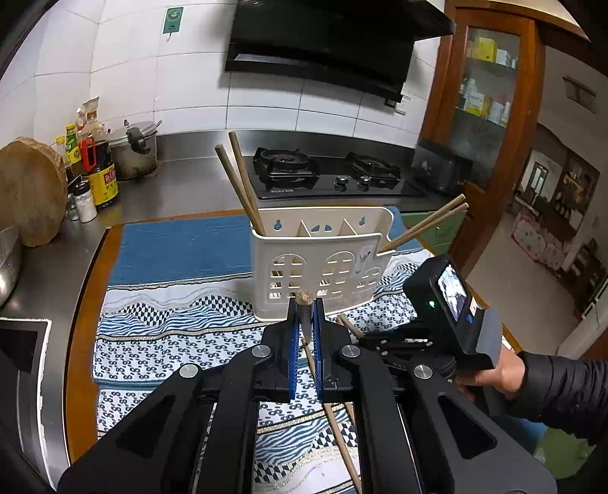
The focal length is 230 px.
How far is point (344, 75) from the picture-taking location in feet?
2.786

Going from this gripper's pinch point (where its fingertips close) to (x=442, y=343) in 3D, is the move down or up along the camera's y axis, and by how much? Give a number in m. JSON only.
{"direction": "down", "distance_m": 0.052}

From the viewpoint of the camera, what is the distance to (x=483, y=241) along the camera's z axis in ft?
3.655

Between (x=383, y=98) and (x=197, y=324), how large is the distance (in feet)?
4.303

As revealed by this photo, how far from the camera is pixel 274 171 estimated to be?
78.7cm

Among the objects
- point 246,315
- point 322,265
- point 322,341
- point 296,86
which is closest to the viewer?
point 322,341

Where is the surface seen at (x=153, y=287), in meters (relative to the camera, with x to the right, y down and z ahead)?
(-0.244, 0.066, 0.313)

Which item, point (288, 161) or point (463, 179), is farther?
point (463, 179)

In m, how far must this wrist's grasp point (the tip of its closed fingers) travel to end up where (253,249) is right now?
0.129

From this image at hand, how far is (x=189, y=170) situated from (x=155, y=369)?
73.5cm

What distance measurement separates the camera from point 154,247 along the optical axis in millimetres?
375

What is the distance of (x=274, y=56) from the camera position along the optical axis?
2.351 feet

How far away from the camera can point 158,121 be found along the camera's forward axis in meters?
0.729

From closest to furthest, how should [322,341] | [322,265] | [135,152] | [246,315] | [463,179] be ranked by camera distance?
[322,341] < [322,265] < [246,315] < [135,152] < [463,179]

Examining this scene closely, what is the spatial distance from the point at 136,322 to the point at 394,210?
62.6cm

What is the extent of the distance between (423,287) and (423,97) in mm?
1471

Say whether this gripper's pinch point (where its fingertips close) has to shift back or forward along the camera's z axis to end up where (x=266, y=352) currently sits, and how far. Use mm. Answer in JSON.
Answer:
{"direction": "back", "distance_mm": 52}

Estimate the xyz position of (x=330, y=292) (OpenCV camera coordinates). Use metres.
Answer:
(0.031, 0.061, 0.303)

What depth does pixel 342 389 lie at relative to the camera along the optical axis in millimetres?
66

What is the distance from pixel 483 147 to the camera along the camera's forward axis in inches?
37.17

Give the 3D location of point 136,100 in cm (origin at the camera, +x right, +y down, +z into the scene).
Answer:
(-69.2, -59.1, 62.3)

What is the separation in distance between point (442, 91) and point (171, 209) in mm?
1537

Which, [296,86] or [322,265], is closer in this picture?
[322,265]

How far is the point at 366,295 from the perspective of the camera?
0.348 meters

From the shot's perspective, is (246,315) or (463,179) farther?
(463,179)

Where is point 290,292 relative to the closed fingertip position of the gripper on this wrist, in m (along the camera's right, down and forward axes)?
(-0.019, 0.024, 0.158)

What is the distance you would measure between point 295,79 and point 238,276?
92.2cm
